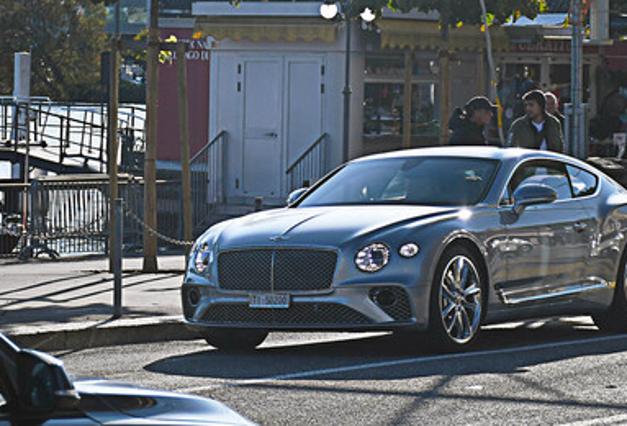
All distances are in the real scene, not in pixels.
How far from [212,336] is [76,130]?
36.0 metres

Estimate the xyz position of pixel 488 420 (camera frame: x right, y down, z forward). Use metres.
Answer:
(0.91, 1.07, 10.03)

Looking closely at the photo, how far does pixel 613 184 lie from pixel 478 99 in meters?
5.06

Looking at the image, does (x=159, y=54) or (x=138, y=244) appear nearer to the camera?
(x=159, y=54)

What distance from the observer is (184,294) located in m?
13.5

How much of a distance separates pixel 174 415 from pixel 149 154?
1600 centimetres

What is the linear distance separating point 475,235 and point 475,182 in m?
0.79

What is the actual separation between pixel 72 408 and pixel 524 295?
9585 millimetres

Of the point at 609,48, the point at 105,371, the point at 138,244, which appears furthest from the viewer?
the point at 609,48

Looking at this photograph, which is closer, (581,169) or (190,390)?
(190,390)

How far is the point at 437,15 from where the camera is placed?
109 feet

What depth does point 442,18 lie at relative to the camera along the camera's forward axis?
29.7 metres

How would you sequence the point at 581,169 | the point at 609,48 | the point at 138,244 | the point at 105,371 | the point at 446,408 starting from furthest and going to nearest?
1. the point at 609,48
2. the point at 138,244
3. the point at 581,169
4. the point at 105,371
5. the point at 446,408

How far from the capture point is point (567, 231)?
1438cm

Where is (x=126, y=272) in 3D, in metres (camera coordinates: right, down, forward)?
(-2.01, 0.64, 21.00)

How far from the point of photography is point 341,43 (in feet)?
105

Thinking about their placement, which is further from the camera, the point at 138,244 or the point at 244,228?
the point at 138,244

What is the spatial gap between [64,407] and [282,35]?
27.7 metres

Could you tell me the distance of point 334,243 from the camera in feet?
42.2

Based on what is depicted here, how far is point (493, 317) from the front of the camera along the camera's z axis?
44.6 feet

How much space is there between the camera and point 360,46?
105 feet

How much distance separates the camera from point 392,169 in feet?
47.1

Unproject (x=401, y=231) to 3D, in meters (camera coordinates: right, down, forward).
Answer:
(0.59, 0.13, 12.96)
